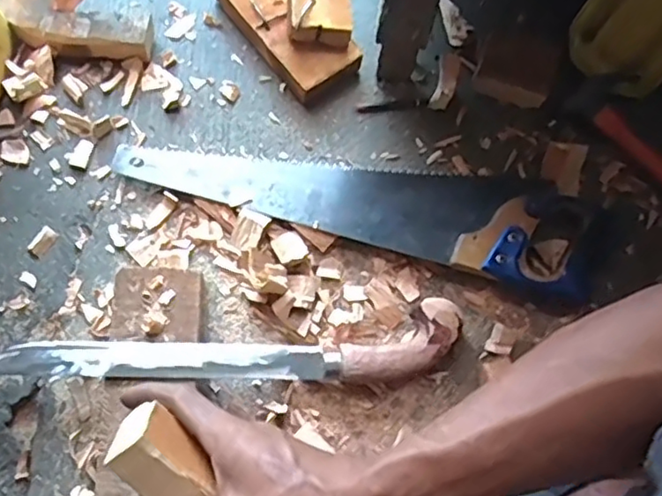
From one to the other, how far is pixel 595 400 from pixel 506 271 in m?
0.28

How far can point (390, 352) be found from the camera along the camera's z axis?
57.4 centimetres

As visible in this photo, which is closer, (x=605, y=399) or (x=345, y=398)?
(x=605, y=399)

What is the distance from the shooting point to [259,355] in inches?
22.50

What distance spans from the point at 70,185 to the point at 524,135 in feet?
1.55

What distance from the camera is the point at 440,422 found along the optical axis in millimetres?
354

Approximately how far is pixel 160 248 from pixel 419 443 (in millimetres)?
361

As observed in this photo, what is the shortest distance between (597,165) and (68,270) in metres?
0.55

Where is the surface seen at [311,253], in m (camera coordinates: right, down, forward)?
(-0.020, 0.005, 0.620)

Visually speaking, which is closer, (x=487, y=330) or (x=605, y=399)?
(x=605, y=399)

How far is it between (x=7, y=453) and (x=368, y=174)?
1.419 ft

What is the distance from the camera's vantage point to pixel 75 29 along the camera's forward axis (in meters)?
0.64

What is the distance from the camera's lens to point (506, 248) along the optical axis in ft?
2.00

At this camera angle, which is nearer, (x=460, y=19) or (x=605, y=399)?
(x=605, y=399)

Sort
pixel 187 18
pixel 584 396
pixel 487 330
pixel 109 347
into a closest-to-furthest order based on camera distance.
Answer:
pixel 584 396 → pixel 109 347 → pixel 487 330 → pixel 187 18

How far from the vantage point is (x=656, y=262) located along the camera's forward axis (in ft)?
2.11

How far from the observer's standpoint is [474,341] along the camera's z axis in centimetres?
61.3

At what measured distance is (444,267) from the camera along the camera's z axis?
2.030ft

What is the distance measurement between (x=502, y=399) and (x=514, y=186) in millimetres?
336

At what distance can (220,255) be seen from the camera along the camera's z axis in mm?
616

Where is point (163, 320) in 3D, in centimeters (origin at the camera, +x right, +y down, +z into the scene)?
(-15.4, 6.7, 56.6)

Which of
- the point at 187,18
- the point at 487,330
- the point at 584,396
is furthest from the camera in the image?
the point at 187,18

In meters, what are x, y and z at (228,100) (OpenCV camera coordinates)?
(-0.110, -0.158, 0.666)
